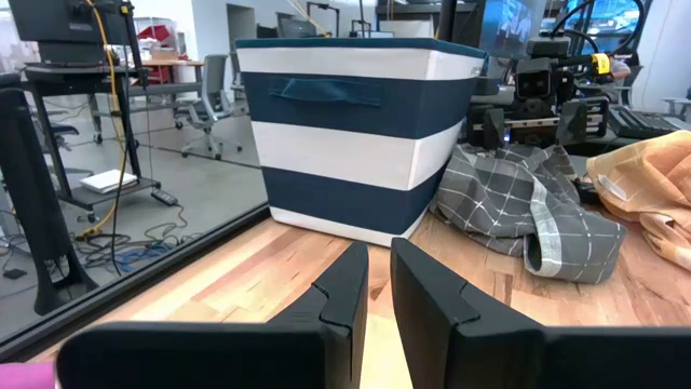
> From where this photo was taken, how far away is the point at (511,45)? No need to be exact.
Close to 124 cm.
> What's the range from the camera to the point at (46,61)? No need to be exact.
It's 220 cm away.
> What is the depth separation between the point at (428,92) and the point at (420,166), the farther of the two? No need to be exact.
It's 6 cm farther away.
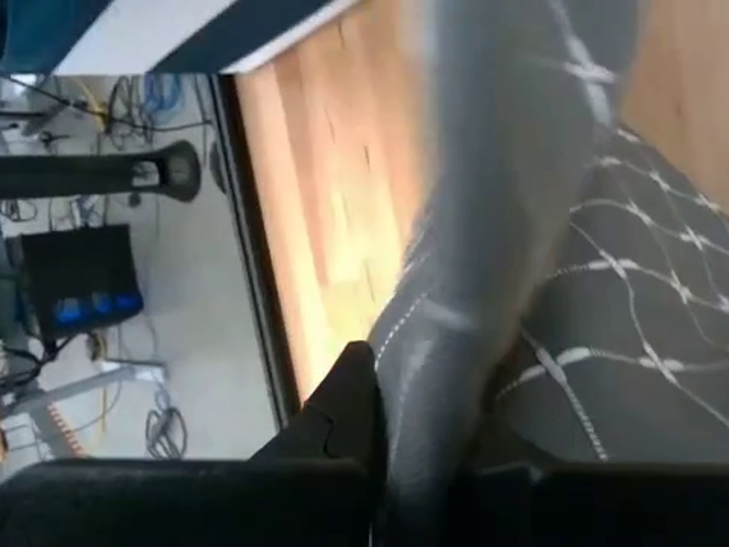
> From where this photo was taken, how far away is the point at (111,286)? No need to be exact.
Close to 248 cm.
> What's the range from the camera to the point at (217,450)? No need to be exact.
It's 238 cm away.
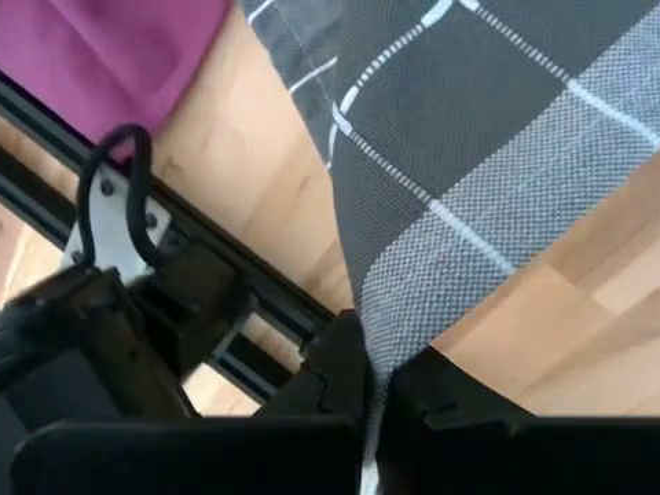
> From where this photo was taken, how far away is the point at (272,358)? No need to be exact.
Close to 30 cm.
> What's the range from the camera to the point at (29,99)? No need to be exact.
It's 27 cm away.
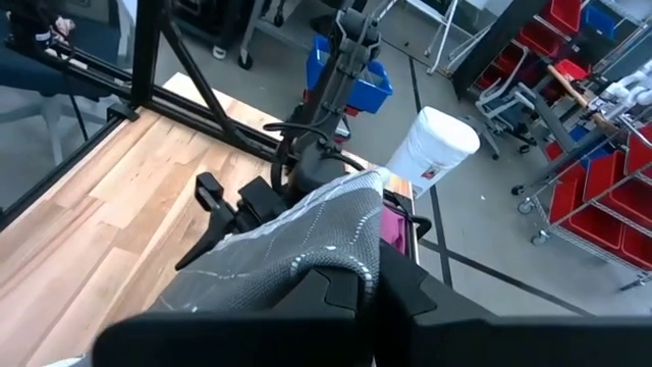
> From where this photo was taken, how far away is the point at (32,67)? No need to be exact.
Close to 100 cm.
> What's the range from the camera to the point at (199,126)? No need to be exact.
It's 69 cm away.
